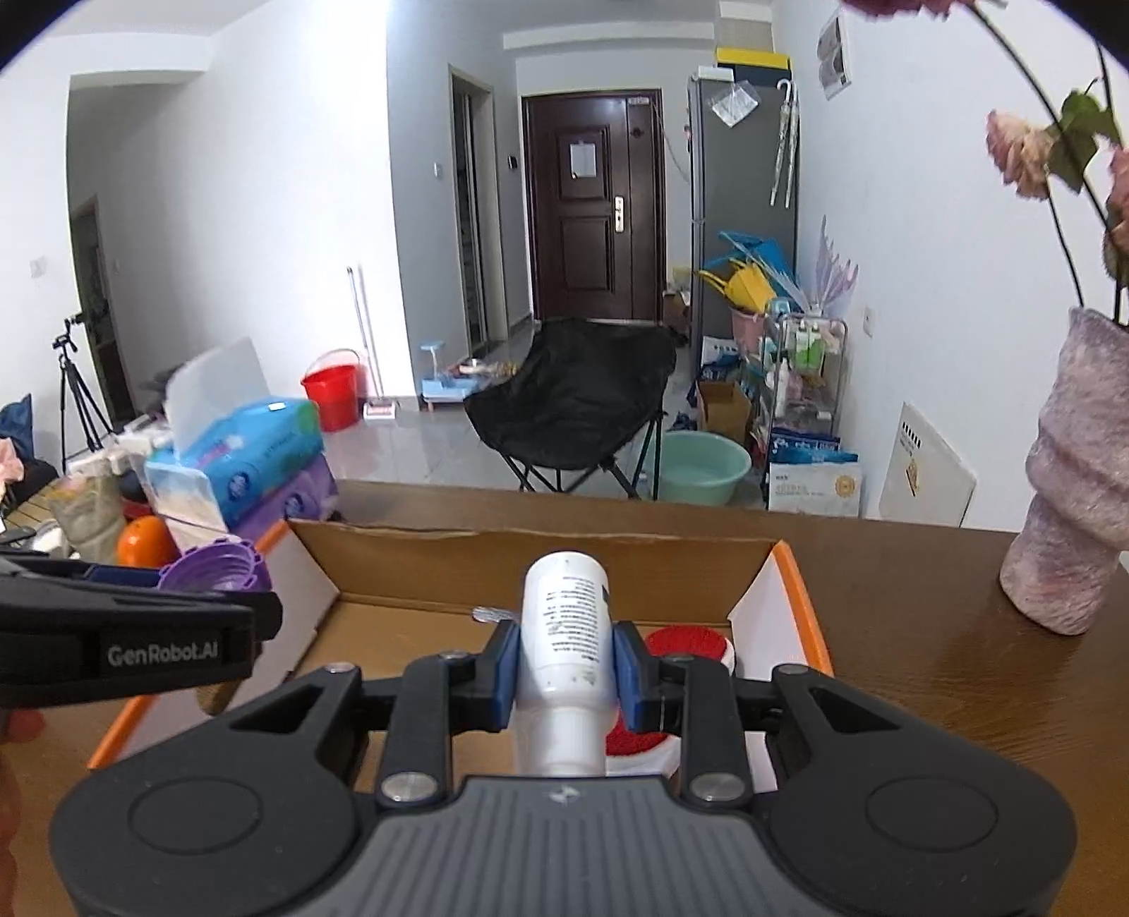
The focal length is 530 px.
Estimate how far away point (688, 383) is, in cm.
281.2
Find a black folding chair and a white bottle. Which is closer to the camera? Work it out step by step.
Black folding chair: pixel (572, 403), depth ~ 160.8 cm
White bottle: pixel (566, 635), depth ~ 12.7 cm
Comparison: 12.7 < 160.8
Closer: white bottle
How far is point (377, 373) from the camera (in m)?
2.695
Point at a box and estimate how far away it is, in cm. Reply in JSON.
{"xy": [537, 540], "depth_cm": 31.2}
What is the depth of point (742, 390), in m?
2.085
